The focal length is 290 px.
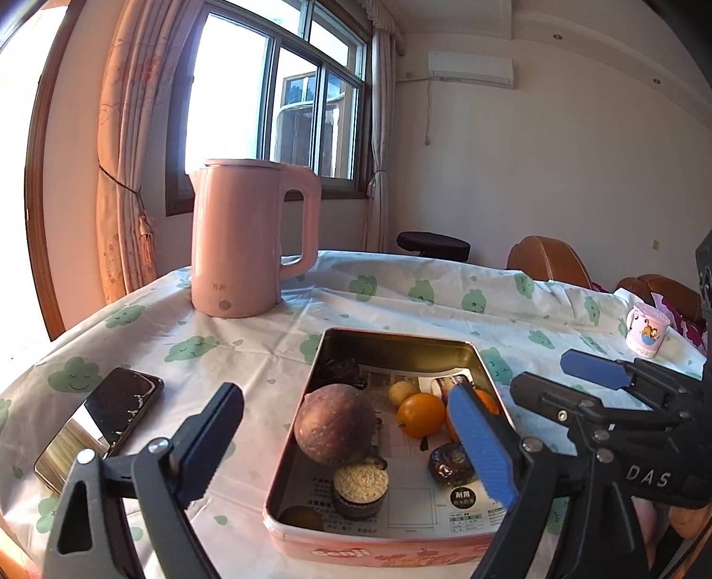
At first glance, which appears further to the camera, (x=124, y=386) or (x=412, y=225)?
(x=412, y=225)

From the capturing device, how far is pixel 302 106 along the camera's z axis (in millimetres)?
1574

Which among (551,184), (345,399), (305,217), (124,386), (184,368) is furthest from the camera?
(551,184)

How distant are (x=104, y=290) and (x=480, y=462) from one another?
102.7 centimetres

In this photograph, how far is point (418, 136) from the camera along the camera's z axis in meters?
2.339

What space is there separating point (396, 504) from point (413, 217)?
2.623 meters

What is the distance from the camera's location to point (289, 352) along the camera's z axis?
29.8 cm

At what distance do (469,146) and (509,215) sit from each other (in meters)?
0.713

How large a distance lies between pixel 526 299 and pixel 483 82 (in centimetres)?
254.3

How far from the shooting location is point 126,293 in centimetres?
68.3

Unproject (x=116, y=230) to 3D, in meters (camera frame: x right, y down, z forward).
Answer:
(-0.707, -0.192, 0.616)

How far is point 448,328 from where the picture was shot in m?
0.370

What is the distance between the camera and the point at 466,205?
236.1 cm

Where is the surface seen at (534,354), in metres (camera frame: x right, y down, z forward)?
(0.248, 0.085, 0.331)

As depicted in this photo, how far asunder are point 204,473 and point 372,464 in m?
0.109

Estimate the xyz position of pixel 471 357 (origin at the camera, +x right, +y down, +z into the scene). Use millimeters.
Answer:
(113, 64, 258)

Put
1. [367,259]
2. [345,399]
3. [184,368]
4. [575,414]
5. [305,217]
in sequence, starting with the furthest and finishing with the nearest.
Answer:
1. [367,259]
2. [305,217]
3. [184,368]
4. [345,399]
5. [575,414]

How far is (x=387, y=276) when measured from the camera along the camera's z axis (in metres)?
0.474

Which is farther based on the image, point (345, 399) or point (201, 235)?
point (201, 235)

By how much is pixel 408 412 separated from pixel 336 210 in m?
1.946

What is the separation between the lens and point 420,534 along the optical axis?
0.122 meters

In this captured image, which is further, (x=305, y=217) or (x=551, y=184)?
(x=551, y=184)

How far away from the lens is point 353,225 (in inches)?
90.42
